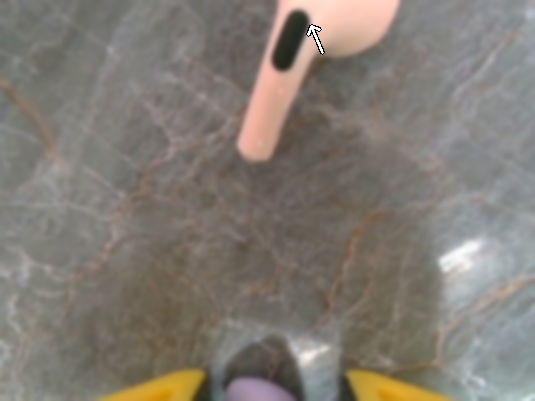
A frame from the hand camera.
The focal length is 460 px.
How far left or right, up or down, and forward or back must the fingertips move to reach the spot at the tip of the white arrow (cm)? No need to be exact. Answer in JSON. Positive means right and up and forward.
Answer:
{"right_cm": 0, "up_cm": 7, "forward_cm": -1}
